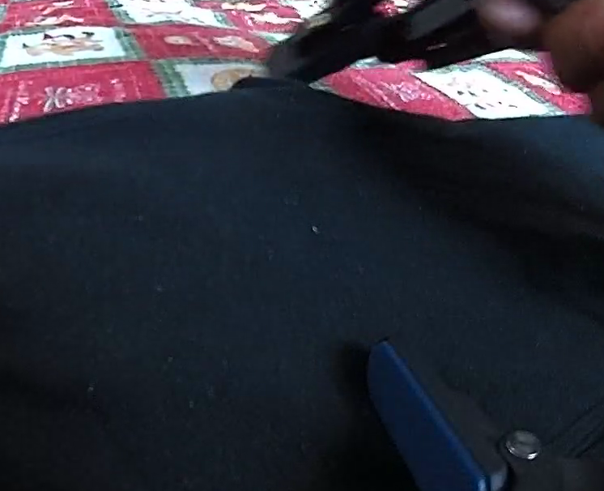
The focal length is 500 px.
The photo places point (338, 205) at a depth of 15.6 centimeters.
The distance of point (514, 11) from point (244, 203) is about 10.7 centimeters.
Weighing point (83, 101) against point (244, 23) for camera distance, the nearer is point (83, 101).
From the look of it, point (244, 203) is 14.4 centimeters from the camera.
